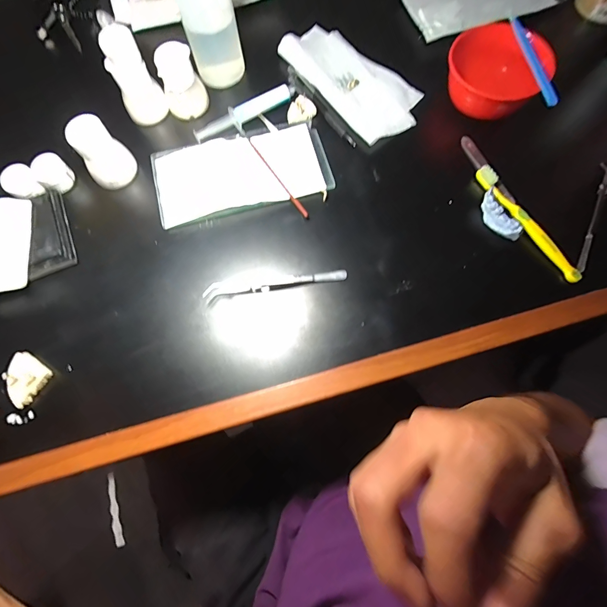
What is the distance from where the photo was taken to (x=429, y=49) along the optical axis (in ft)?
1.479

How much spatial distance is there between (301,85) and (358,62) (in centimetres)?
8.7

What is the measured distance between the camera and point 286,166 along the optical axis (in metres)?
0.393

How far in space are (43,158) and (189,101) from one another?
0.178 meters

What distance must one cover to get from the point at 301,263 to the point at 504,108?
0.907 feet

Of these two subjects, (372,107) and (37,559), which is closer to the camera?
(372,107)

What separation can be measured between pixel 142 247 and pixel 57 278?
0.095m

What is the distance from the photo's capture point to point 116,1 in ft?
1.525

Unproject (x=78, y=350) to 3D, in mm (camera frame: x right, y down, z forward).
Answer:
(-228, 48, 342)

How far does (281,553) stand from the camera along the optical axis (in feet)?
1.463

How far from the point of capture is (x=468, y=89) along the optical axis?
37.0cm

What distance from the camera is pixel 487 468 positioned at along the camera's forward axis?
14.6 centimetres

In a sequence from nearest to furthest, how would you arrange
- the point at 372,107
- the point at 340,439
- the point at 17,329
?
the point at 17,329
the point at 372,107
the point at 340,439

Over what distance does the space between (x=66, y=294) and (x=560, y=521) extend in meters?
0.439

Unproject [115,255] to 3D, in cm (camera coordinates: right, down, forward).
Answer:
(-20.8, -5.3, 37.3)

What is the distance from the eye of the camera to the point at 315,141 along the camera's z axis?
1.337 feet

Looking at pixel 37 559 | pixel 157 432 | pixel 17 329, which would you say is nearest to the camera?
pixel 157 432

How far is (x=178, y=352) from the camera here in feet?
1.117

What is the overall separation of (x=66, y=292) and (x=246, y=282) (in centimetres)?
19.4

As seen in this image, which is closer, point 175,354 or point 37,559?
point 175,354

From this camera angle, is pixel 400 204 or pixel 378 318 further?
pixel 400 204

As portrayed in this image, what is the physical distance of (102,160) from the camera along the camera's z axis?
14.51 inches

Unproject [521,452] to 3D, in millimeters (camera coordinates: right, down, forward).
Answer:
(102, 70, 159)
